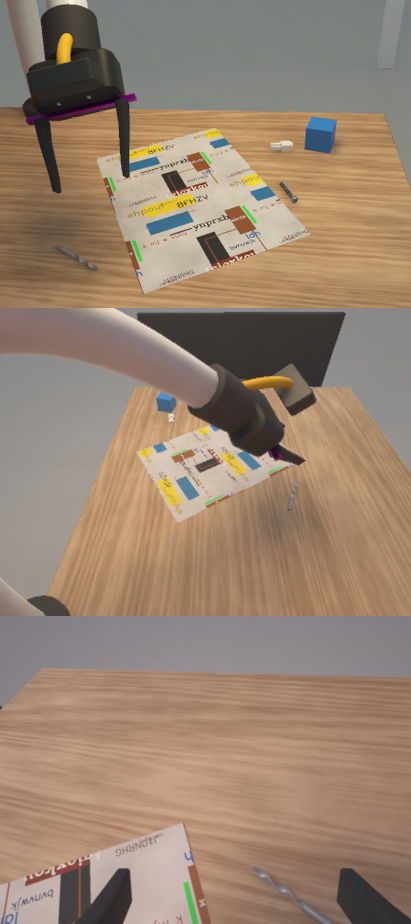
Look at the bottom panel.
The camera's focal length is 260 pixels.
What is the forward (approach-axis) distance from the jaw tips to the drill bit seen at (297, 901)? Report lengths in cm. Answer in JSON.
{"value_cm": 6.6}

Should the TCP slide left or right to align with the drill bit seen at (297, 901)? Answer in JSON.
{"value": "right"}

